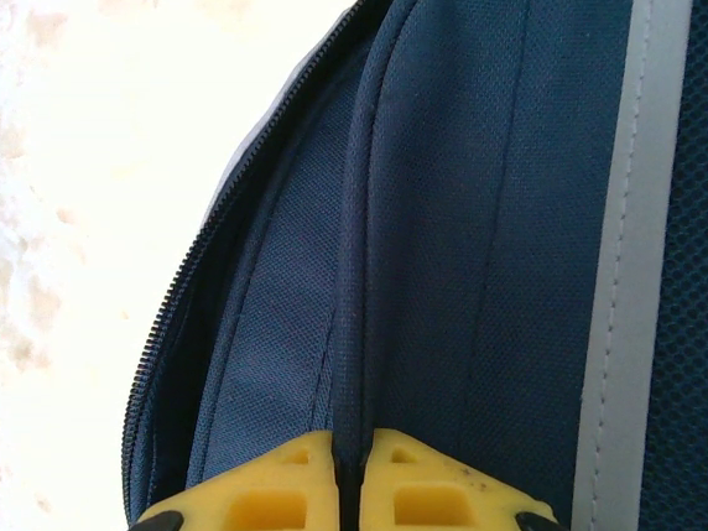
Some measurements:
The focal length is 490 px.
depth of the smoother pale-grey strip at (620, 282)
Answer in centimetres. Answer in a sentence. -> The depth is 9.6 centimeters.
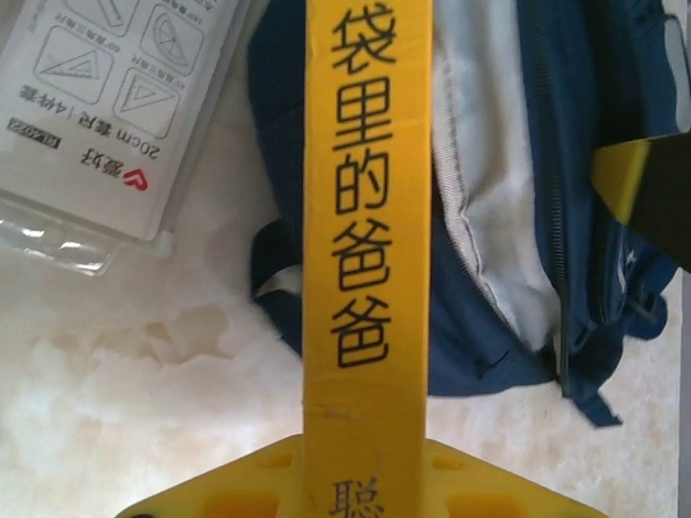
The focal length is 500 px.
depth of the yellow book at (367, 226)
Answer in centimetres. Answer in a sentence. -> The depth is 5.5 centimeters.
